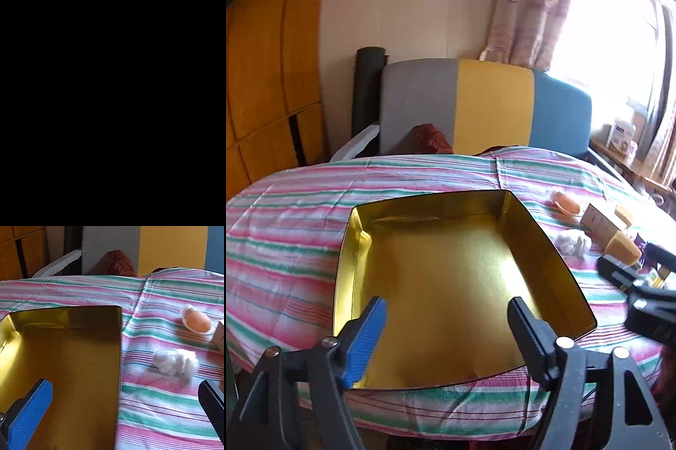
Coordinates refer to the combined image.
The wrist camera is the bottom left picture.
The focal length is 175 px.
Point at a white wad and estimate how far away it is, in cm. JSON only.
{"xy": [176, 363], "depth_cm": 26.1}
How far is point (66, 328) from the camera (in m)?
0.374
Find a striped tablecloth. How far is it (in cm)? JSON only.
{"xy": [169, 427], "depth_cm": 20.1}
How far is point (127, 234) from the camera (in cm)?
91.5
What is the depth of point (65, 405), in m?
0.232
